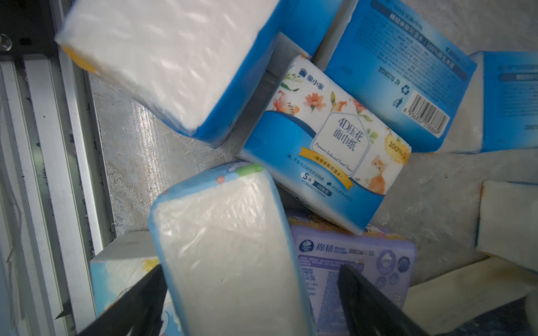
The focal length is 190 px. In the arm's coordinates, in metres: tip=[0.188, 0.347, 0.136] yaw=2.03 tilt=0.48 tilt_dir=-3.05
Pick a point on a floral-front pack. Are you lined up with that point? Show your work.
Floral-front pack: at (325, 139)
Where the gripper would land: (258, 275)
Error right in the image ≈ 0.064 m
Error up in the image ≈ 0.072 m
Image right, in the arm's axes = (cos(yaw), sin(yaw)) = (cos(2.03), sin(2.03)) = (-0.443, 0.896)
Image up, in the arm's axes = (-sin(yaw), cos(yaw)) = (-0.896, -0.443)
Move = error right * image right + error up * image up = 0.064 * (-0.443, 0.896) + 0.072 * (-0.896, -0.443) = (-0.093, 0.025) m
Goal = tip + move = (0.188, 0.347) + (-0.093, 0.025) = (0.095, 0.372) m
Length of the move = sqrt((-0.093)^2 + 0.025^2) = 0.096 m
Lined up (within 0.02 m)? 0.096 >= 0.02, so no
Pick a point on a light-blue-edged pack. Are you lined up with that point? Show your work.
Light-blue-edged pack: at (233, 255)
Where the gripper would land: (258, 275)
Error right in the image ≈ -0.013 m
Error up in the image ≈ 0.019 m
Image right, in the arm's axes = (cos(yaw), sin(yaw)) = (cos(2.03), sin(2.03)) = (-0.443, 0.896)
Image up, in the arm's axes = (-sin(yaw), cos(yaw)) = (-0.896, -0.443)
Move = error right * image right + error up * image up = -0.013 * (-0.443, 0.896) + 0.019 * (-0.896, -0.443) = (-0.011, -0.020) m
Goal = tip + move = (0.188, 0.347) + (-0.011, -0.020) = (0.177, 0.327) m
Length of the move = sqrt((-0.011)^2 + (-0.020)^2) = 0.023 m
Lined up (within 0.02 m)? 0.023 >= 0.02, so no
